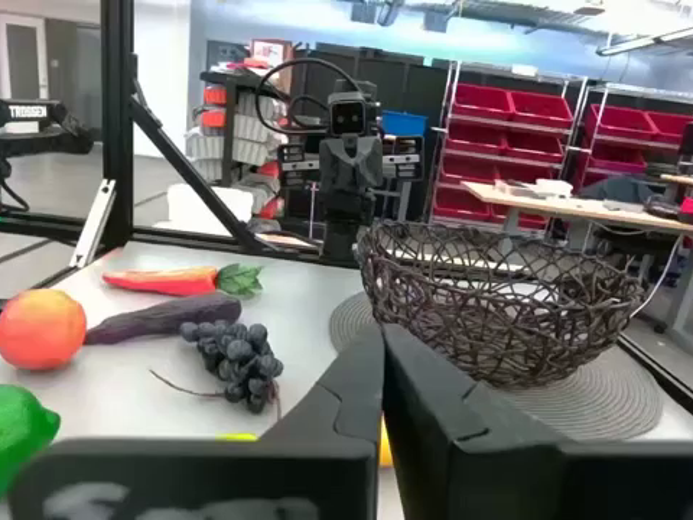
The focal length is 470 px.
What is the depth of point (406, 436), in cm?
8.1
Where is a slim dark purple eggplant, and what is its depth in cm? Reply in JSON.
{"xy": [159, 319], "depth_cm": 47.5}
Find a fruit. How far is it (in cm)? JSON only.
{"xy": [39, 330], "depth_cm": 37.6}
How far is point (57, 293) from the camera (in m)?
0.403
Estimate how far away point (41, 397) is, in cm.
37.0
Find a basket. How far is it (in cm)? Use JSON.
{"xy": [519, 305], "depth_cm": 39.5}
